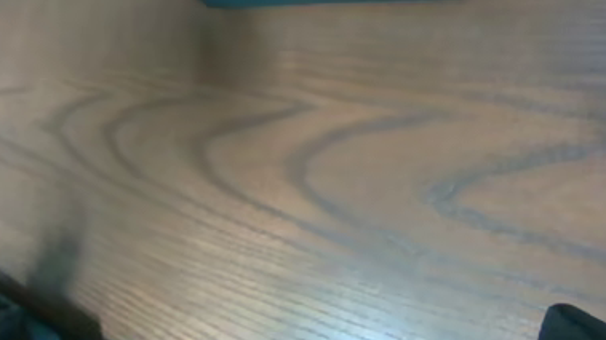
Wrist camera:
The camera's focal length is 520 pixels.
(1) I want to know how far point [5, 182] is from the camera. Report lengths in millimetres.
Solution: 534 mm
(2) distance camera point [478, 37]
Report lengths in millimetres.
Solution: 296 mm
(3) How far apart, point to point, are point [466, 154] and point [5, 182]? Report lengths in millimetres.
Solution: 475 mm
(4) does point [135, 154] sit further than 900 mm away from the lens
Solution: no
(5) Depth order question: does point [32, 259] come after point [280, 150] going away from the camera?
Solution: yes
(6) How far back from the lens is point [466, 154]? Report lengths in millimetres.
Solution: 283 mm
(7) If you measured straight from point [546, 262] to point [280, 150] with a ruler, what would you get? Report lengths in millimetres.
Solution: 173 mm
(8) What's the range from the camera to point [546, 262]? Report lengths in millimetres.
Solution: 250 mm
